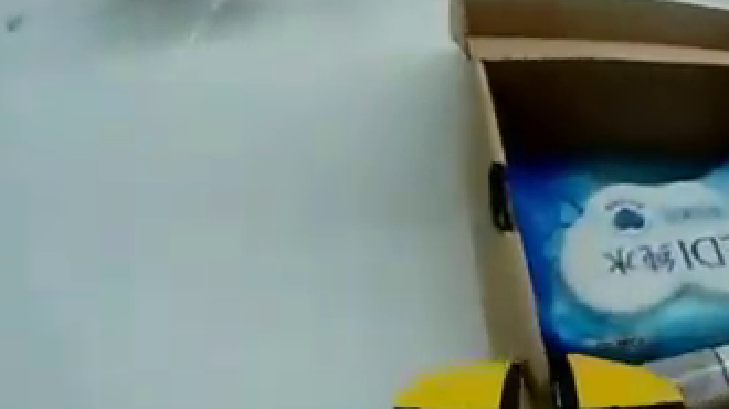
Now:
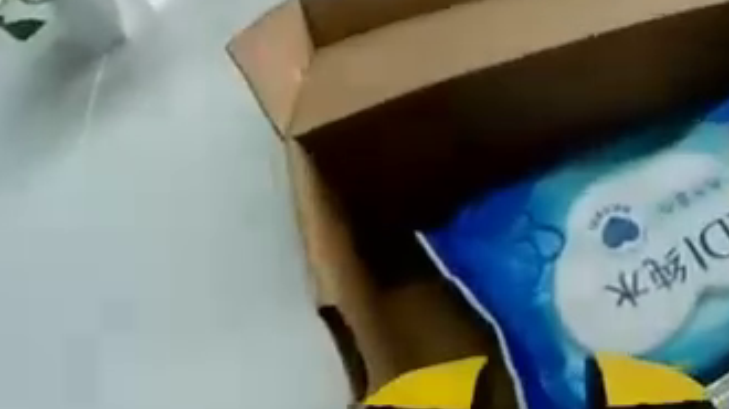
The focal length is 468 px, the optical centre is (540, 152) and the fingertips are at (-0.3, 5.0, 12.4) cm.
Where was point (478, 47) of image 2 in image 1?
[595, 51]
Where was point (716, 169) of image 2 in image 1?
[721, 202]
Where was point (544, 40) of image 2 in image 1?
[646, 57]
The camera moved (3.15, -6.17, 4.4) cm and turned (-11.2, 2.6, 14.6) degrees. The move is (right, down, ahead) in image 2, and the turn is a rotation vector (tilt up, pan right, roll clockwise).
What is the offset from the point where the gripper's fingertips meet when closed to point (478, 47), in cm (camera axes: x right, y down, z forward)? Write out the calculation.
In image 1: (595, 51)
Lens distortion: small
Without the rotation = (595, 51) rotated by (11.2, -2.6, -14.6) degrees = (536, -58)
Disparity in y = -58 - 47 = -105 px
Pixels from centre = -58 - 152 = -210 px
Depth = (focal length × move down - pixels from centre × move ahead) / disparity = (468 × (-6.17) - (-210) × 4.4) / (-105) = (-2887.56 - (-924)) / (-105) = -1963.56 / (-105) = 18.7 cm
Right of the camera = (x - centre x) × depth / focal length = (478 - 540) × 18.7 / 468 = -2.5 cm
Down from the camera = (y - centre y) × depth / focal length = (47 - 152) × 18.7 / 468 = -4.2 cm
Offset = (right, down, depth) - fingertips = (-2.5, -4.2, 18.7) - (-0.3, 5.0, 12.4) = (-2.2, -9.2, 6.3) cm
Between the fingers? no
